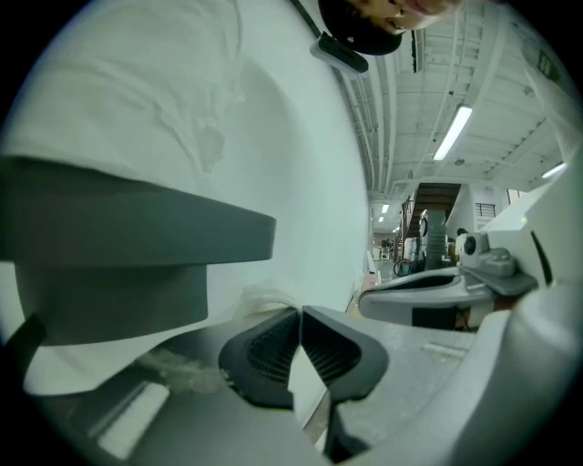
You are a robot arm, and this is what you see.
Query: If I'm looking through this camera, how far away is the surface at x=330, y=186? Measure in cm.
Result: 45.1 centimetres
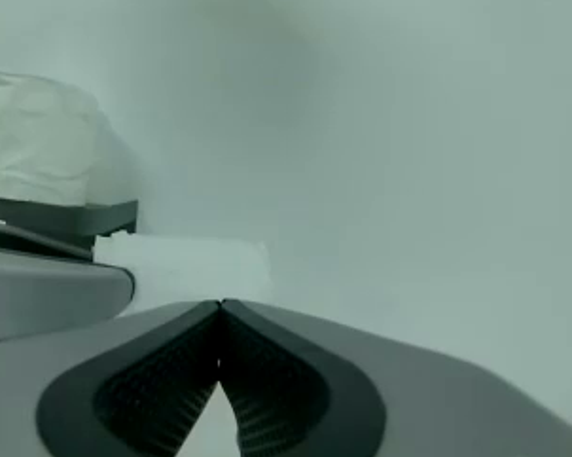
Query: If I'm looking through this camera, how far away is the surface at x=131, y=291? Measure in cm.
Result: 13.5 centimetres
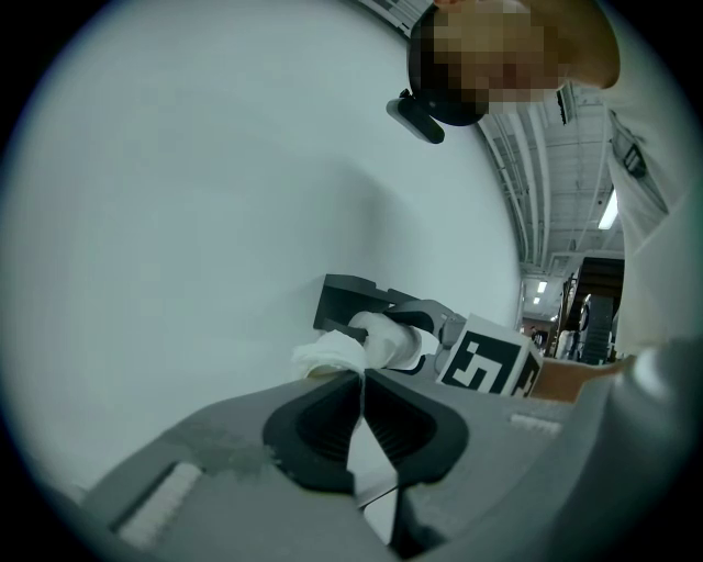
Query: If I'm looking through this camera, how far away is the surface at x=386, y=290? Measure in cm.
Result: 36.5 centimetres
